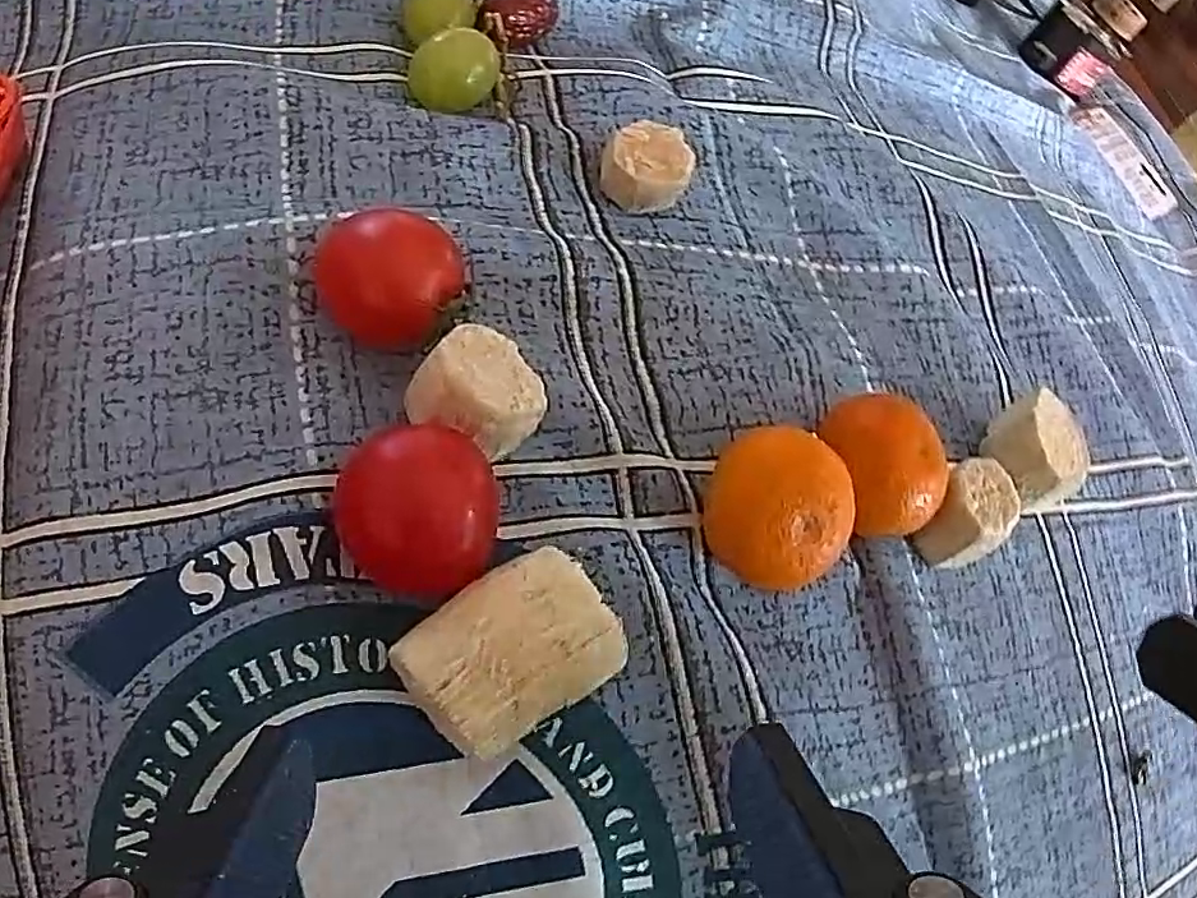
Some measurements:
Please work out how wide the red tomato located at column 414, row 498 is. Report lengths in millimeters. 31 mm
